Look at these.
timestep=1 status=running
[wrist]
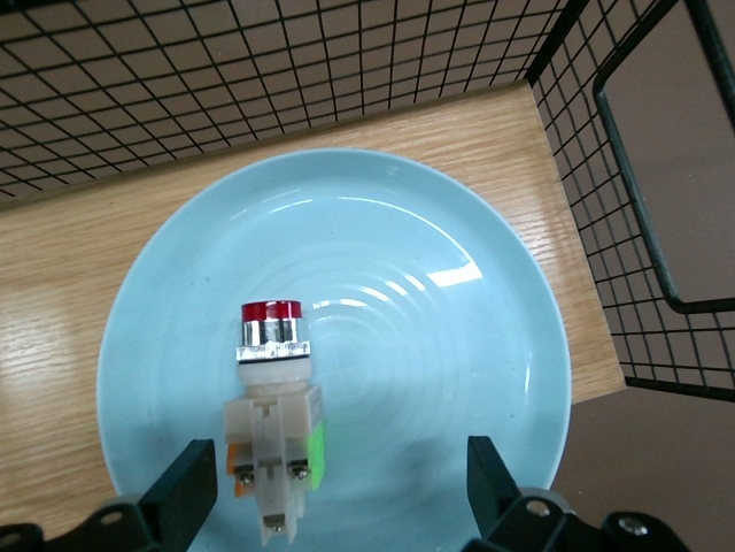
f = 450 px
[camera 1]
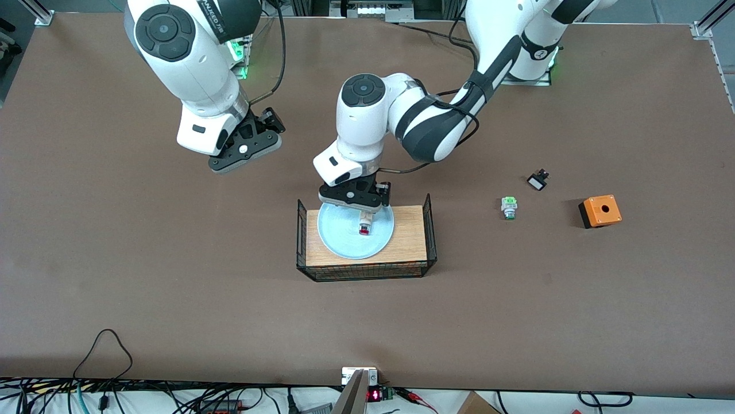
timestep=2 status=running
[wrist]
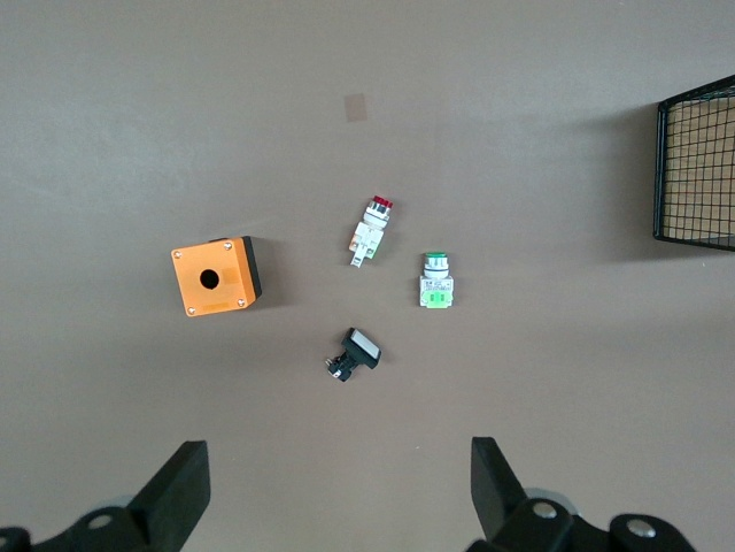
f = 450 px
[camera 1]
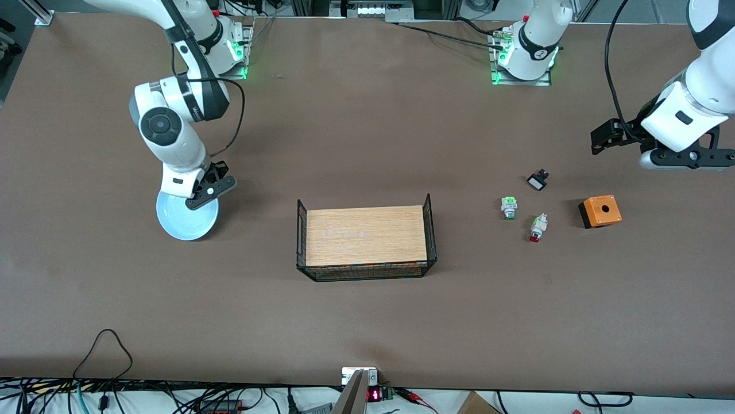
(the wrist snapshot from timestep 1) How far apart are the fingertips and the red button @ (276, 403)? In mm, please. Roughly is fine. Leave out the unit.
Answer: 31
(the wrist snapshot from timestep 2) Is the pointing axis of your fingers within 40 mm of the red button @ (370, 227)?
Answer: no
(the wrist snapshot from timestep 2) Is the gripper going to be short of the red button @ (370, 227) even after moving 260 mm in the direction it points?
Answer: yes
